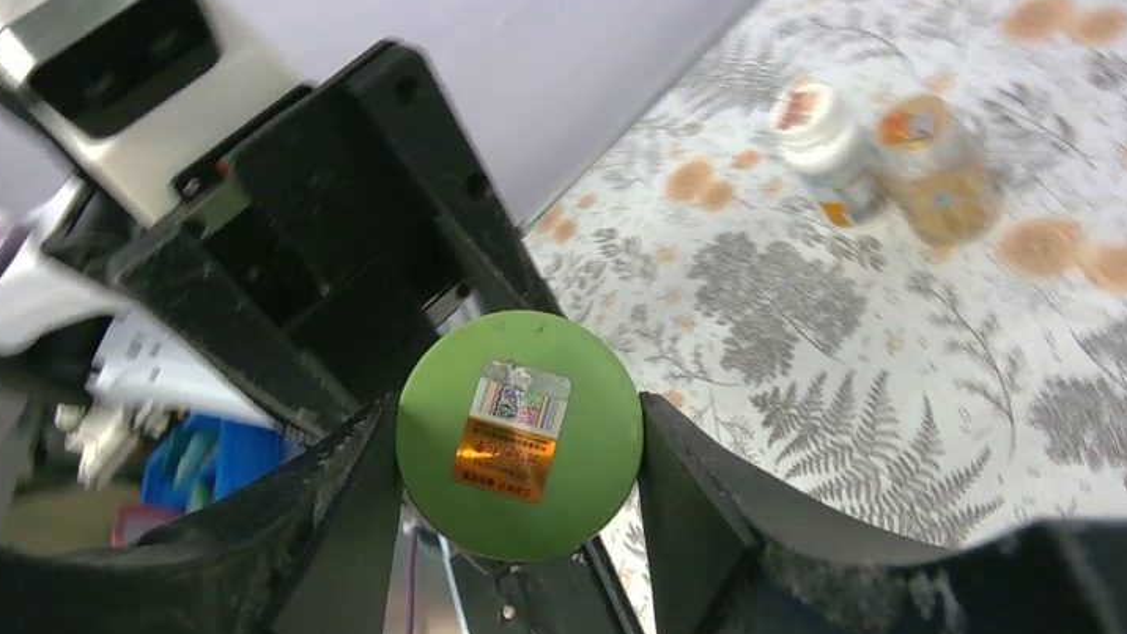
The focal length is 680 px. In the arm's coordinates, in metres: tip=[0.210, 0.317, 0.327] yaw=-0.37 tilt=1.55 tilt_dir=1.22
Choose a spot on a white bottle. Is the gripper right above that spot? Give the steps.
White bottle: at (811, 118)
Spot straight below the gripper: (520, 405)
Error right in the picture ≈ 0.056 m
Error up in the picture ≈ 0.273 m
Picture right, in the arm's axes = (cos(yaw), sin(yaw)) = (cos(-0.37), sin(-0.37)) = (0.932, -0.362)
Picture up, in the arm's axes = (-sin(yaw), cos(yaw)) = (0.362, 0.932)
Move = error right × picture right + error up × picture up = 0.056 × (0.932, -0.362) + 0.273 × (0.362, 0.932) = (0.151, 0.234) m
Goal = tip + move = (0.210, 0.317) + (0.151, 0.234) = (0.361, 0.551) m
Distance to move = √(0.151² + 0.234²) = 0.278 m
Lined up (within 0.02 m)? 0.278 ≥ 0.02, so no
